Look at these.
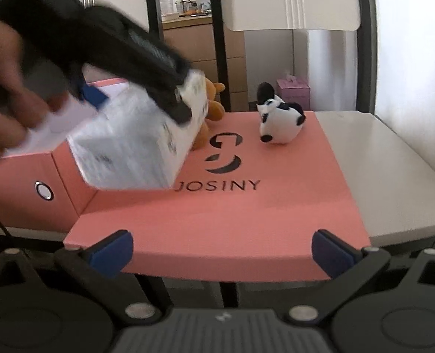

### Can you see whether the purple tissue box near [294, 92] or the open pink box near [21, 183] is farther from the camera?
I'd go with the purple tissue box.

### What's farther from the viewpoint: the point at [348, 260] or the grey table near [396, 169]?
The grey table near [396, 169], I'd say.

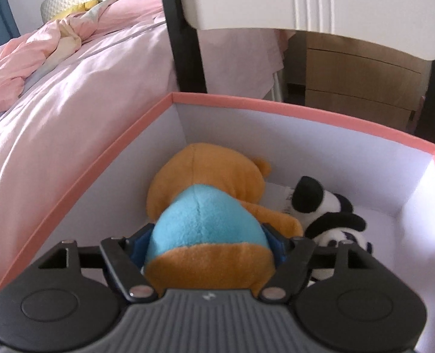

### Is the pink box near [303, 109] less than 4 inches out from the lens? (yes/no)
No

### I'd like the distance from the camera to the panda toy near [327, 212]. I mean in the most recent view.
The camera is 7.6 inches from the panda toy near [327, 212].

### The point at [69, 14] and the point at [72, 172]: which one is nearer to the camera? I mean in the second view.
Pretty sure it's the point at [72, 172].

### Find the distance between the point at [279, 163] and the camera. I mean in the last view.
Estimated at 9.8 inches.

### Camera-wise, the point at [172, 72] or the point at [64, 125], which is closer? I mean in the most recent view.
The nearer one is the point at [64, 125].

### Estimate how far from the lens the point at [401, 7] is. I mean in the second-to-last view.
Looks like 13.5 inches.

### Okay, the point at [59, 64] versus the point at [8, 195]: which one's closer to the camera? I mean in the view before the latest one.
The point at [59, 64] is in front.

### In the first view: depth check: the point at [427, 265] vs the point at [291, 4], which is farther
Farther: the point at [291, 4]

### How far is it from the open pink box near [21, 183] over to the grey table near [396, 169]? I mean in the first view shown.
Approximately 20.0 inches.

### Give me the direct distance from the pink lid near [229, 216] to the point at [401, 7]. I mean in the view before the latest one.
approx 18.6 inches

